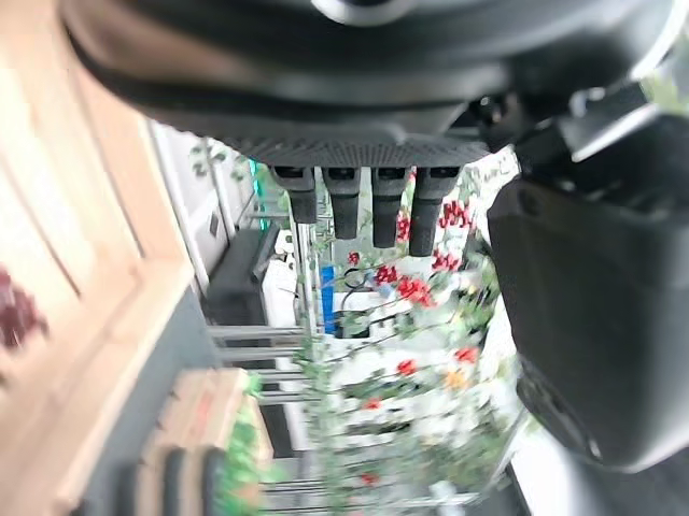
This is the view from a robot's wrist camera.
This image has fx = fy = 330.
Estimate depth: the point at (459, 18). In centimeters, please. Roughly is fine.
I'd say 4 cm.
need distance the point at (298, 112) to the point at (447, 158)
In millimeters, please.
My estimate is 38 mm.
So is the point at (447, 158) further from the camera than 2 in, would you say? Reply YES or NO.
YES
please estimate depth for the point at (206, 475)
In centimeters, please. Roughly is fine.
Depth: 60 cm.
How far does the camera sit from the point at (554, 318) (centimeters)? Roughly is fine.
About 8 cm.
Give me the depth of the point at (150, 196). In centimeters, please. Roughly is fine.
Somewhere near 43 cm.
